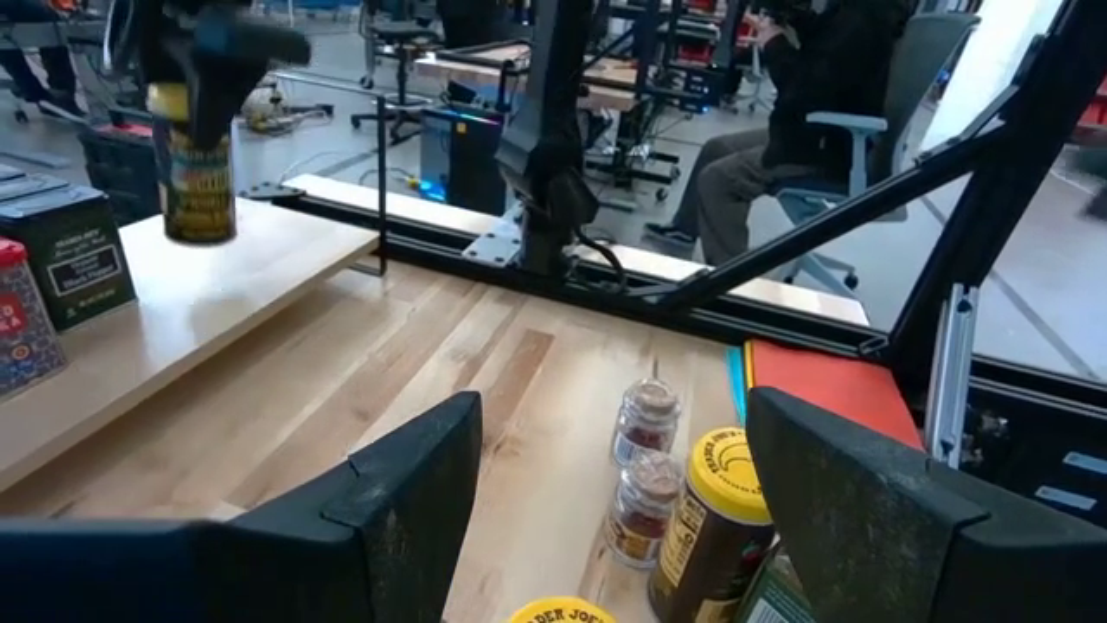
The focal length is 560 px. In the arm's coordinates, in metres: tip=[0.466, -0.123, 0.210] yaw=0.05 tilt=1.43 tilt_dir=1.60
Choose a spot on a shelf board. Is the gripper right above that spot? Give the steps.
Shelf board: pixel (260, 284)
Where the gripper would land: below the image
Gap right in the image ≈ -0.233 m
Gap up in the image ≈ 0.325 m
Image right, in the arm's axes = (cos(yaw), sin(yaw)) = (cos(0.05), sin(0.05)) = (0.999, 0.050)
Image up, in the arm's axes = (-sin(yaw), cos(yaw)) = (-0.050, 0.999)
Move = gap right * image right + gap up * image up = -0.233 * (0.999, 0.050) + 0.325 * (-0.050, 0.999) = (-0.249, 0.313) m
Goal = tip + move = (0.466, -0.123) + (-0.249, 0.313) = (0.217, 0.190) m
Length of the move = sqrt((-0.249)^2 + 0.313^2) = 0.400 m
Lined up (within 0.02 m)? 0.400 >= 0.02, so no
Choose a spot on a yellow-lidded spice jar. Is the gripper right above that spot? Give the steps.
Yellow-lidded spice jar: pixel (192, 165)
Where the gripper would land: below the image
Gap right in the image ≈ -0.262 m
Gap up in the image ≈ 0.306 m
Image right, in the arm's axes = (cos(yaw), sin(yaw)) = (cos(0.05), sin(0.05)) = (0.999, 0.050)
Image up, in the arm's axes = (-sin(yaw), cos(yaw)) = (-0.050, 0.999)
Move = gap right * image right + gap up * image up = -0.262 * (0.999, 0.050) + 0.306 * (-0.050, 0.999) = (-0.277, 0.293) m
Goal = tip + move = (0.466, -0.123) + (-0.277, 0.293) = (0.189, 0.170) m
Length of the move = sqrt((-0.277)^2 + 0.293^2) = 0.403 m
Lined up (within 0.02 m)? 0.403 >= 0.02, so no
